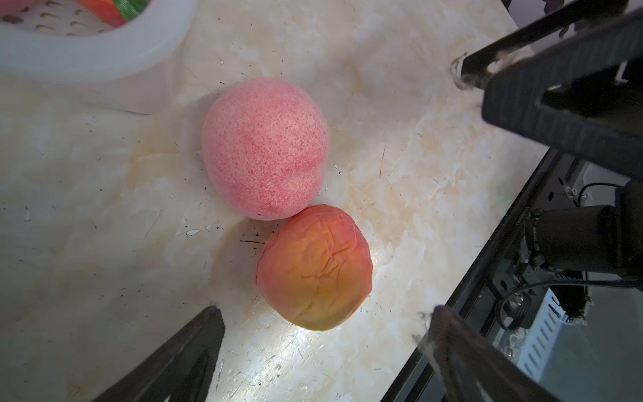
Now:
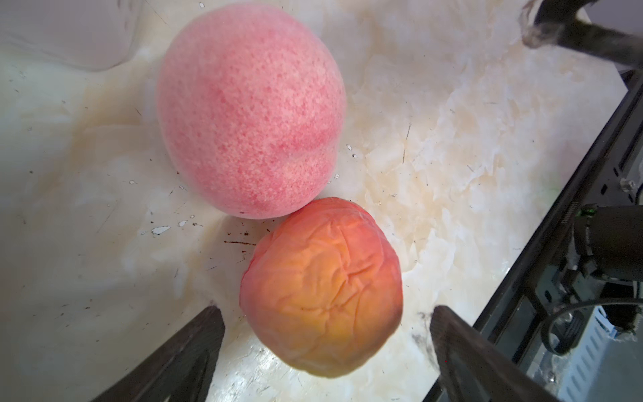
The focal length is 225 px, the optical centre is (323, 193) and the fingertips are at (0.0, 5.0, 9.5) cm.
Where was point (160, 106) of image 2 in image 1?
[209, 145]
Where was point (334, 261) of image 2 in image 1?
[323, 245]
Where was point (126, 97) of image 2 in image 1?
[167, 133]
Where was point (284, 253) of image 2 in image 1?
[288, 241]
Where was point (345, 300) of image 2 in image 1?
[330, 270]
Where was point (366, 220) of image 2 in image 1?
[345, 219]
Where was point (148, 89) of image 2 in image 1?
[183, 127]
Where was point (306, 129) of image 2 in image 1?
[303, 158]
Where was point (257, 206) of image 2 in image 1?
[270, 210]
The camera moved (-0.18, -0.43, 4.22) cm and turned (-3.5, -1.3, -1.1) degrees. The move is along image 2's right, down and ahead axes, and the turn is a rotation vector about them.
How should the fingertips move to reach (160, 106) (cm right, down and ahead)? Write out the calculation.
In image 1: (209, 145)
Lens distortion: small
Corrected for the turn = (209, 145) rotated by (3.5, 1.3, 1.1) degrees = (215, 129)
Shift in x = 215 - 160 = 55 px
Pixels from centre = 215 - 323 = -108 px
Depth = (focal length * move right - pixels from centre * move ahead) / shift = (225 * (-0.18) - (-108) * 4.22) / 55 = (-40.5 - (-455.76)) / 55 = 415.26 / 55 = 7.6 cm
Right of the camera ≈ -5.5 cm
Down from the camera ≈ -2.7 cm
From the fingertips = (right, down, depth) - fingertips = (-5.5, -2.7, 7.6) - (0.0, 5.0, 9.5) = (-5.5, -7.7, -1.9) cm
Between the fingers? no
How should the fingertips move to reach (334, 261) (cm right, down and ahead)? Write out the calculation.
In image 1: (323, 245)
Lens distortion: small
Corrected for the turn = (323, 245) rotated by (3.5, 1.3, 1.1) degrees = (327, 231)
Shift in y = 231 - 261 = -30 px
Pixels from centre = 231 - 193 = 38 px
Depth = (focal length * move down - pixels from centre * move ahead) / shift = (225 * (-0.43) - 38 * 4.22) / (-30) = (-96.75 - 160.36) / (-30) = -257.11 / (-30) = 8.6 cm
Right of the camera ≈ 0.4 cm
Down from the camera ≈ 2.4 cm
From the fingertips = (right, down, depth) - fingertips = (0.4, 2.4, 8.6) - (0.0, 5.0, 9.5) = (0.4, -2.6, -0.9) cm
Between the fingers? no
